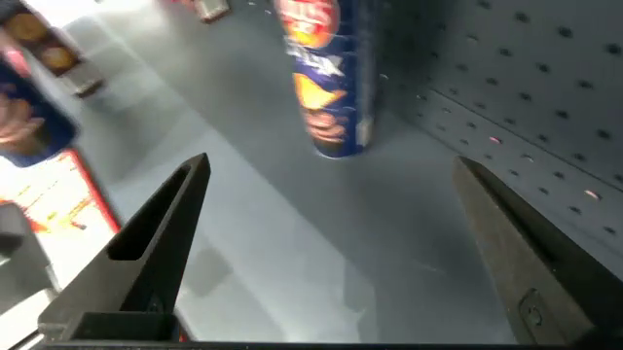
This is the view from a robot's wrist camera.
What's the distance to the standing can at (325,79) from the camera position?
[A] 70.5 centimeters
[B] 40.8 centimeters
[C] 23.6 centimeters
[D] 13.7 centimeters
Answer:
[C]
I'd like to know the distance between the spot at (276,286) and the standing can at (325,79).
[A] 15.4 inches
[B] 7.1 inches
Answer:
[B]
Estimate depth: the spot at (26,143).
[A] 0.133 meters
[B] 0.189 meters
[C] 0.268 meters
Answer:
[C]
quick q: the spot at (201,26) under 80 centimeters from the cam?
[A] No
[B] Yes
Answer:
[B]
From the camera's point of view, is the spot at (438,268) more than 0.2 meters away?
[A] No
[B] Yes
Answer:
[B]
